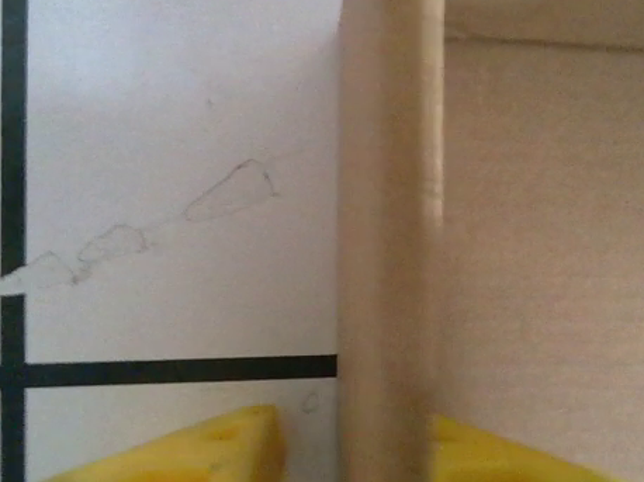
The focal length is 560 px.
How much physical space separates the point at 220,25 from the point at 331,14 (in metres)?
0.02

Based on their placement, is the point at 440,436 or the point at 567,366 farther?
the point at 567,366

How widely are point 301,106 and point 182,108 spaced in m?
0.02

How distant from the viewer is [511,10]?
0.310 ft

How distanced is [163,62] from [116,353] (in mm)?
48

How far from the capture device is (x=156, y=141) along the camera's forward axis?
0.296ft

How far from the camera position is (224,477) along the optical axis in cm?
6.8

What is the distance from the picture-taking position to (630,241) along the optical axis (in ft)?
0.34

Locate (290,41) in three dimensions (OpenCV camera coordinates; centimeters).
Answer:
(-0.5, -3.4, 9.4)

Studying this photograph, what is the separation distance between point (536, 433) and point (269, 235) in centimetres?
6.0

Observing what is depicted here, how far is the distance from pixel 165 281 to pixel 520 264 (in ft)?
0.20

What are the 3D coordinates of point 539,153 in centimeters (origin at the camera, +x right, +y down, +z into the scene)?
(3.9, -1.6, 10.0)

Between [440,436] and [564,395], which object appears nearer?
[440,436]

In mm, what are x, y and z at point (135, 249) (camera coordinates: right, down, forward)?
(-30, 1, 90)

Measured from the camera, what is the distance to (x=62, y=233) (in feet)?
0.29

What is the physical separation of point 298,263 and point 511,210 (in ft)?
0.13

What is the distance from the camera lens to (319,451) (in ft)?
0.31

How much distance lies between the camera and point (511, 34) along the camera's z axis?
99mm

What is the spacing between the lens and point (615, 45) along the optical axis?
4.03 inches

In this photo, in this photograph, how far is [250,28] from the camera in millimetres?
93
